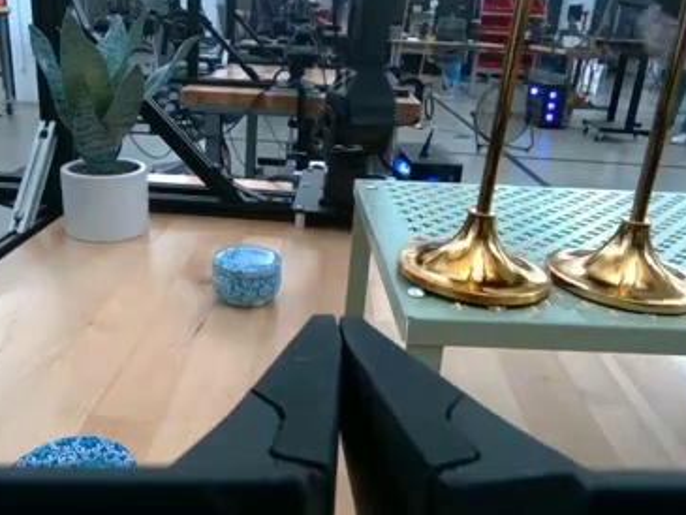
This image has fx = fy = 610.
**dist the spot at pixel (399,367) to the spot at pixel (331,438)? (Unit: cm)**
2.2 centimeters

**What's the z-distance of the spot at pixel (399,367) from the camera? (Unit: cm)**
8.5 centimeters

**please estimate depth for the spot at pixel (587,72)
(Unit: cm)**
505.6 centimeters

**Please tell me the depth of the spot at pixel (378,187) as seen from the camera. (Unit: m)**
0.425 meters

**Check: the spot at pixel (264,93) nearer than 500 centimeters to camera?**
Yes

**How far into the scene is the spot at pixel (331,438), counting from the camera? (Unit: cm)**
6.5 centimeters

